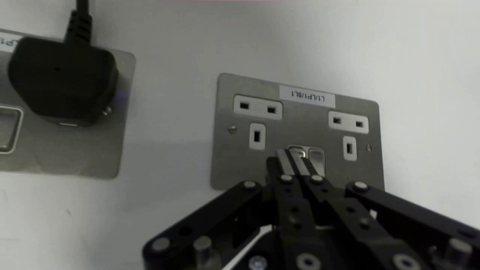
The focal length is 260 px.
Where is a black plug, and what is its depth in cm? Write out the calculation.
Location: (63, 80)
Endpoints: (26, 102), (102, 49)
Apparent size = √((102 - 26)² + (102 - 49)²) = 93 px
Real size ≈ 5.0 cm
Distance = focal length × real size / apparent size = 260 × 5.0 / 93 = 14.0 cm
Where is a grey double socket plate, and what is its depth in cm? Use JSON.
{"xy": [300, 129], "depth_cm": 20.2}
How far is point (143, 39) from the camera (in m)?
0.182
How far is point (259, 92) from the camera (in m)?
0.199
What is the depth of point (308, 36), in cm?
22.3
